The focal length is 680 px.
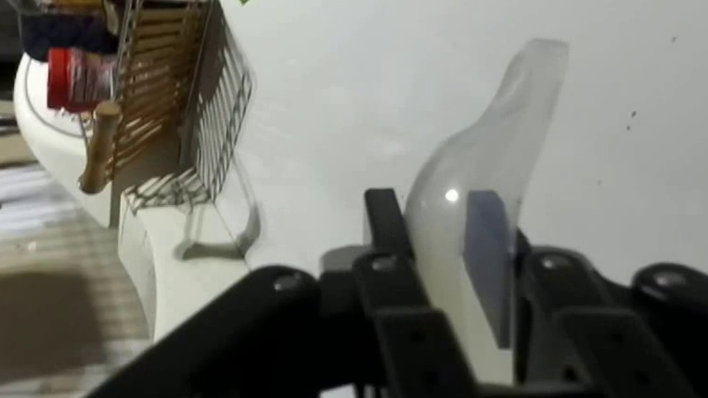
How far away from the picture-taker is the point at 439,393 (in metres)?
0.089

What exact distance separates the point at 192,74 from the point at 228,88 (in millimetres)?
83

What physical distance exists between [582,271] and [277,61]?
1.528 feet

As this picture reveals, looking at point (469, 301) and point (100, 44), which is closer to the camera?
point (469, 301)

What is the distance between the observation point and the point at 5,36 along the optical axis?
147.8cm

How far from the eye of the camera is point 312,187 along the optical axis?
536 mm

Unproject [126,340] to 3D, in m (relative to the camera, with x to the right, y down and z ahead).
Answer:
(-0.340, 0.211, 1.012)

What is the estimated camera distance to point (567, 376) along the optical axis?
108 mm

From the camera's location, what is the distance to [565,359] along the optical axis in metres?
0.107

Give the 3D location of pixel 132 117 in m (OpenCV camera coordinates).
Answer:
(-0.222, -0.081, 0.663)

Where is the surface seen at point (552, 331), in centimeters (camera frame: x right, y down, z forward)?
(3.1, 2.1, 11.2)

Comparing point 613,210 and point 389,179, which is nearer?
point 613,210

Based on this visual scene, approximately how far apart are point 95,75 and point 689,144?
580 millimetres

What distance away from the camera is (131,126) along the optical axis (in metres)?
0.674

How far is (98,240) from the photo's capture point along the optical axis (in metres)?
1.166

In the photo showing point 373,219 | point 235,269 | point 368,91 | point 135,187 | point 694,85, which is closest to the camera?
point 373,219

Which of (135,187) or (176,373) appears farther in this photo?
(135,187)

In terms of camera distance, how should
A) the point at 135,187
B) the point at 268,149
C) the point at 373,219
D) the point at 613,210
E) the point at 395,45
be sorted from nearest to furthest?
the point at 373,219
the point at 613,210
the point at 395,45
the point at 268,149
the point at 135,187

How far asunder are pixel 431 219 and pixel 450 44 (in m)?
0.237

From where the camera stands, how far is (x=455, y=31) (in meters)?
0.370

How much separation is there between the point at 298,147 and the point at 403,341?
1.504 feet

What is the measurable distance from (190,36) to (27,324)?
22.91 inches

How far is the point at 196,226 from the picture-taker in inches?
27.69
